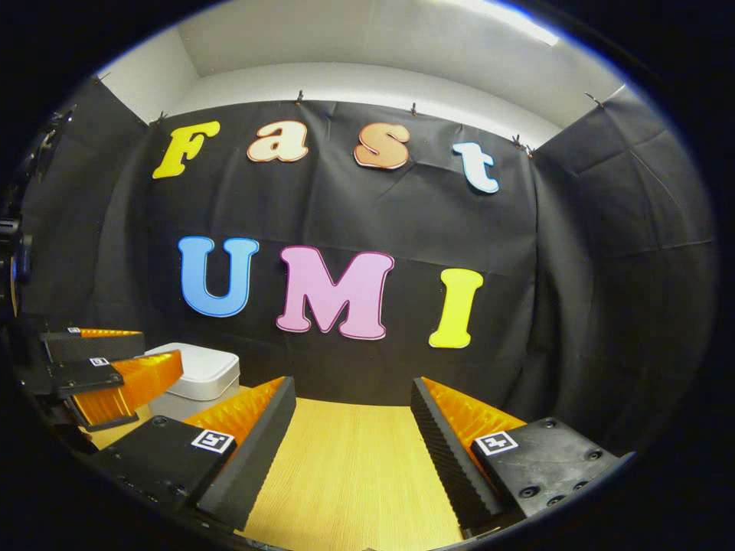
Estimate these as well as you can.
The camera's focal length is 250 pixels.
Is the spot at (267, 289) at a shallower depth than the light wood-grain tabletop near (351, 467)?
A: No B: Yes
A
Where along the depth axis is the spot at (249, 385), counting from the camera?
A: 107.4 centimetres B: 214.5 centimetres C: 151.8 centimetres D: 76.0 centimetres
D
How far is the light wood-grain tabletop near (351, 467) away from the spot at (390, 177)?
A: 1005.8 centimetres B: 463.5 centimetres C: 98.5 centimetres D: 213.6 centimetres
C
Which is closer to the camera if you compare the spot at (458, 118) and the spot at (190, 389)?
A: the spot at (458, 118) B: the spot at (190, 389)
B
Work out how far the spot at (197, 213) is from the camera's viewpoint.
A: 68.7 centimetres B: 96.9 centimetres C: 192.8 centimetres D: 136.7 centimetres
A
